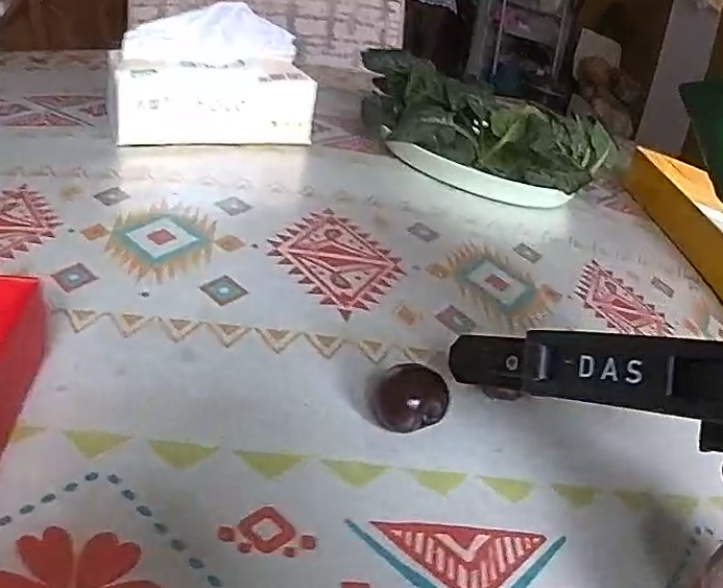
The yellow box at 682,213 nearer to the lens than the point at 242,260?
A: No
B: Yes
A
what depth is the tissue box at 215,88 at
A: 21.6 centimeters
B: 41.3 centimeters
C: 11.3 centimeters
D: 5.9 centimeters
B
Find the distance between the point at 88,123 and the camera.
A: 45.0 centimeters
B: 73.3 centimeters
A
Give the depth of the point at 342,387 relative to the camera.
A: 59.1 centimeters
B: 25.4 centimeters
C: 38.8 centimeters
B
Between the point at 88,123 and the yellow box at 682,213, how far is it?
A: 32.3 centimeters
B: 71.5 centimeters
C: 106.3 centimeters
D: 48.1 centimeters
D
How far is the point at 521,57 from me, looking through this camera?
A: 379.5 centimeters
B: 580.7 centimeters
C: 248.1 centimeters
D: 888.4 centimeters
A
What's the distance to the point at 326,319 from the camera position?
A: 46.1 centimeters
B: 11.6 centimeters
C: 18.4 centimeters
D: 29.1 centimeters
D
